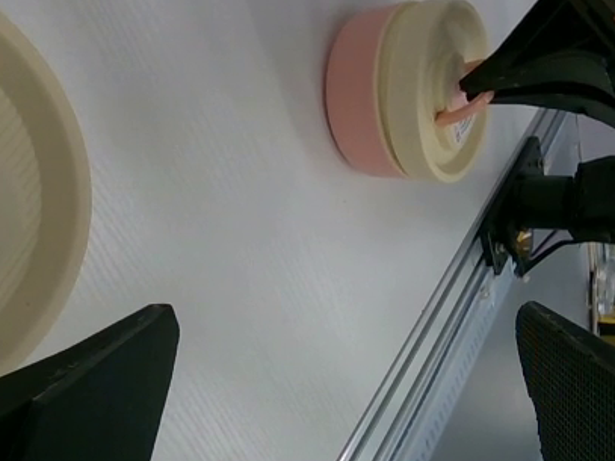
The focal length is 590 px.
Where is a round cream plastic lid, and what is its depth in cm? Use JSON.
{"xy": [438, 37], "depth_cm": 35.2}
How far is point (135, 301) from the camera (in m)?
0.27
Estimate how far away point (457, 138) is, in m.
0.39
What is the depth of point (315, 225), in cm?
38.3
